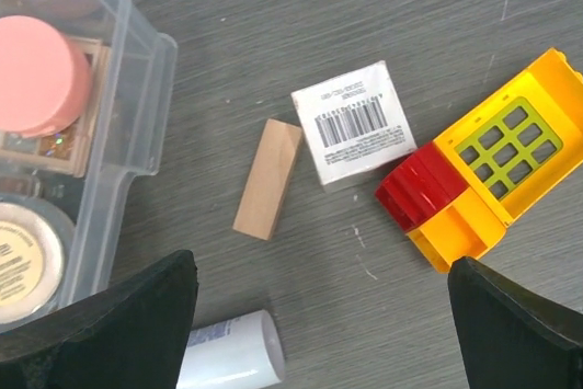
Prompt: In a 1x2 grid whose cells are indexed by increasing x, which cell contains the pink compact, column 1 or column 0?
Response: column 0

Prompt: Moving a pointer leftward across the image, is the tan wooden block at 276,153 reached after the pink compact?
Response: no

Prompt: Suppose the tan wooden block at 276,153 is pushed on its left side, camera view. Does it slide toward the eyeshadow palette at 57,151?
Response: no

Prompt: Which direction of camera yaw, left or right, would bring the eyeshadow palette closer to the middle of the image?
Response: left

